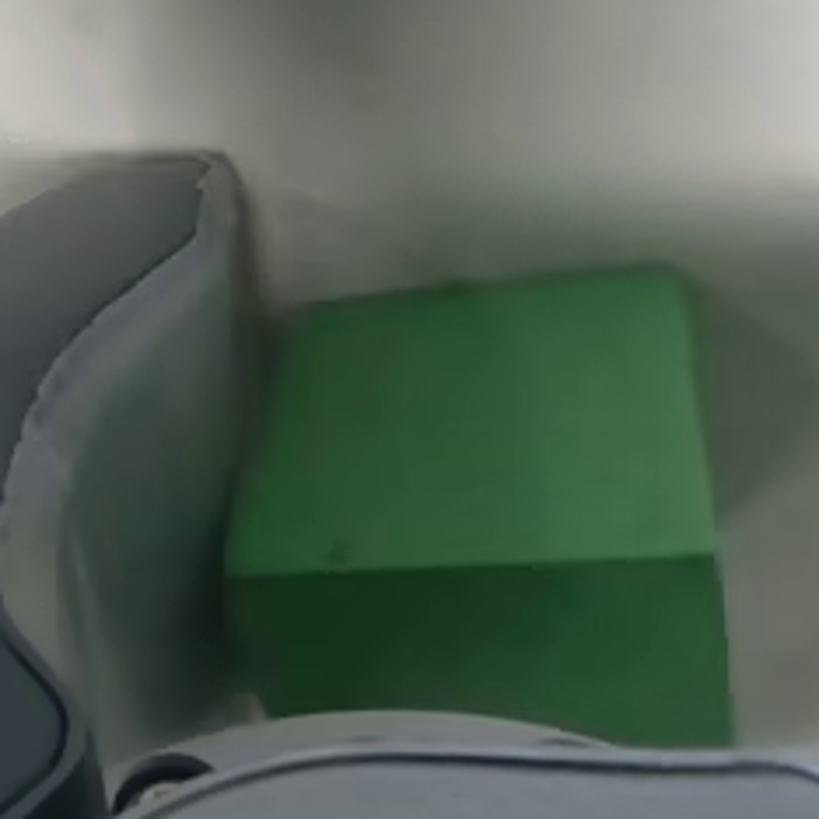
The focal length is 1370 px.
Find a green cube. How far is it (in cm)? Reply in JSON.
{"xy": [477, 502], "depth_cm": 11.3}
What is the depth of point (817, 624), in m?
0.157
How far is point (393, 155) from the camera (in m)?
0.133
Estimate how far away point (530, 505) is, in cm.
11.1
